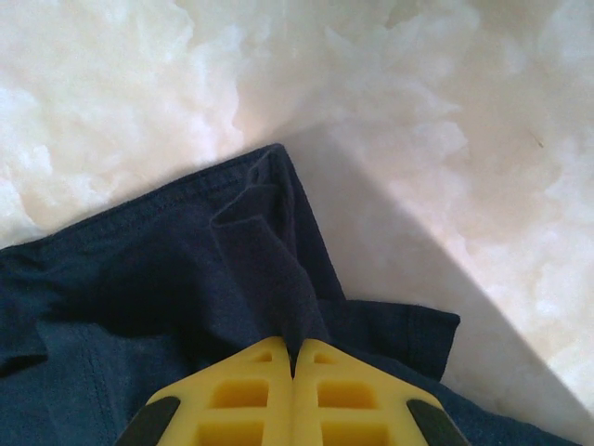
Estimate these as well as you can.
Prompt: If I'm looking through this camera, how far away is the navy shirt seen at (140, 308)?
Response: 15.5 cm

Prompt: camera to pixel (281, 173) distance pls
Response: 14.0 cm

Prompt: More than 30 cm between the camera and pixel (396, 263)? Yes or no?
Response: No

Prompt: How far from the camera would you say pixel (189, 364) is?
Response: 15.8 cm

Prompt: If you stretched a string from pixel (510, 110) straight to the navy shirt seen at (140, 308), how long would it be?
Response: 17.1 cm

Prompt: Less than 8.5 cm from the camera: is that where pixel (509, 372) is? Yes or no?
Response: No

